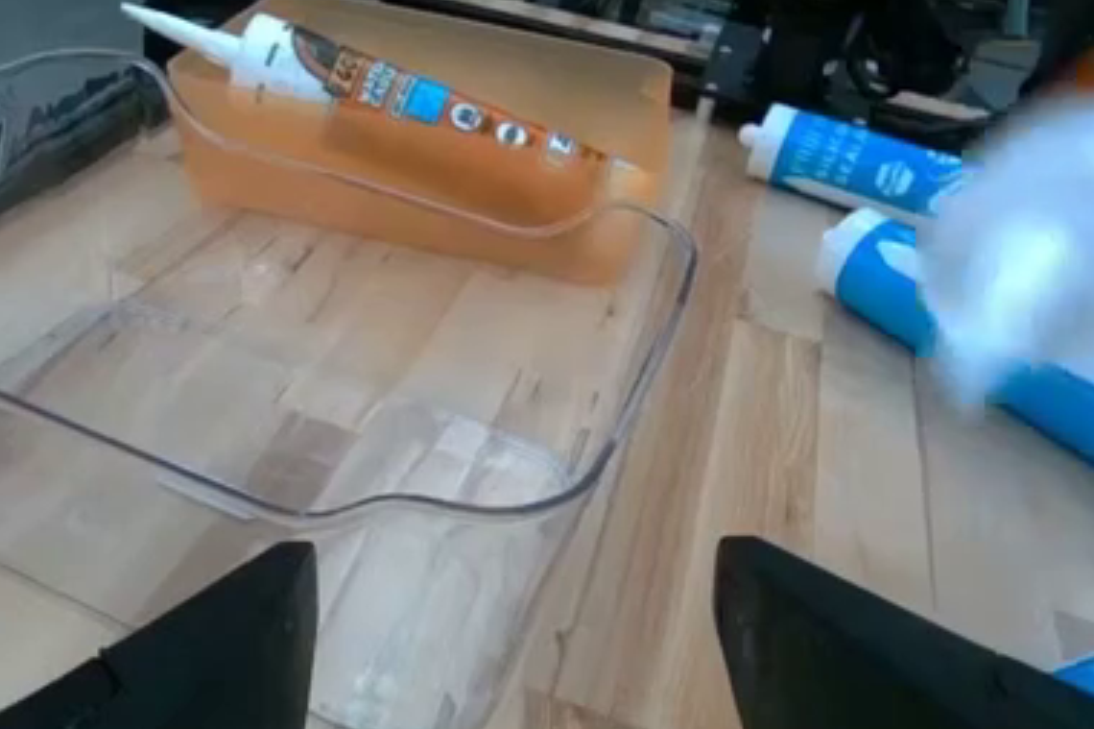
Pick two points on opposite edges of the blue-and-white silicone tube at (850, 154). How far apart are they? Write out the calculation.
Physical size ≈ 4.8 cm
Edge pixels: (836, 203), (859, 128)
Apparent size = √((859 - 836)² + (203 - 128)²) = 78 px
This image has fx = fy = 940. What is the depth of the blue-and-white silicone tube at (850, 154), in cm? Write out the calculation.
Depth = focal length · physical size / apparent size = 940 · 4.8 / 78 = 57.8 cm
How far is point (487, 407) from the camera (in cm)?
40.2
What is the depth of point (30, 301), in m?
0.419
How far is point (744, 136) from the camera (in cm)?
64.7
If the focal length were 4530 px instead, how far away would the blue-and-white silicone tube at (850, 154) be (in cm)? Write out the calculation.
Depth = focal length · physical size / apparent size = 4530 · 4.8 / 78 = 278.8 cm
